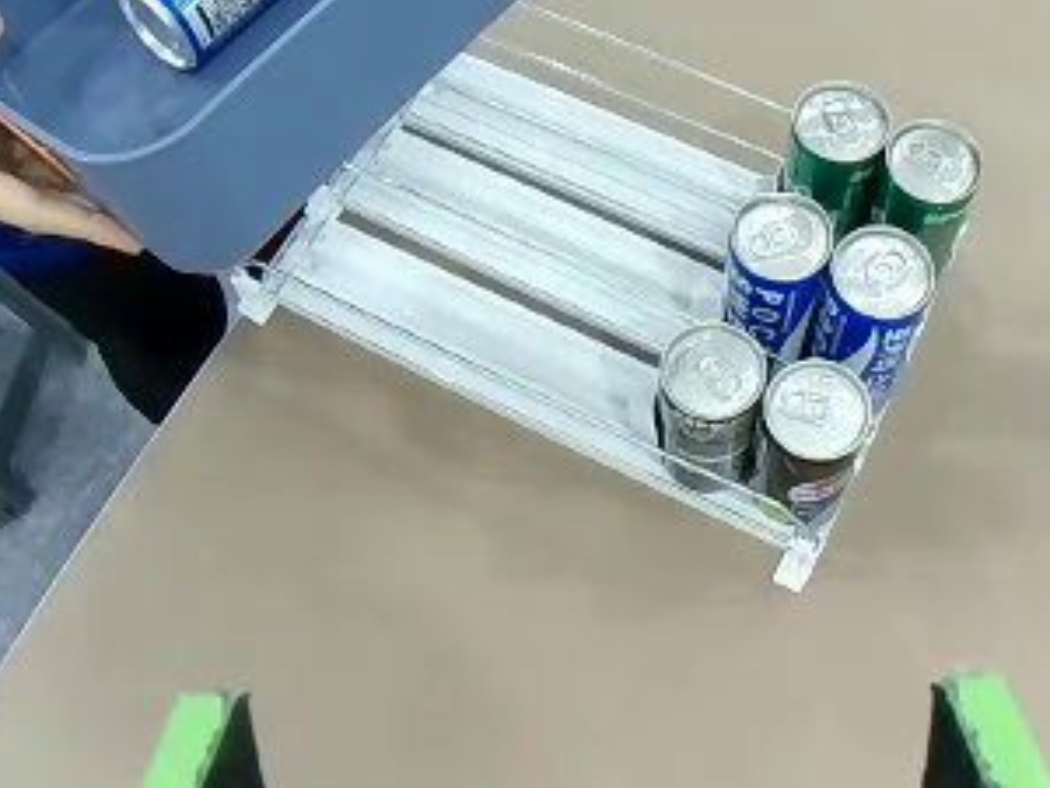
Suppose the blue bin seen at [197, 162] gets bumped rightward in the photo. Does that move it toward the centre?
Yes

Which way must the camera pan, left or right, for the blue bin seen at [197, 162] to arrive at the middle of the frame?
Left

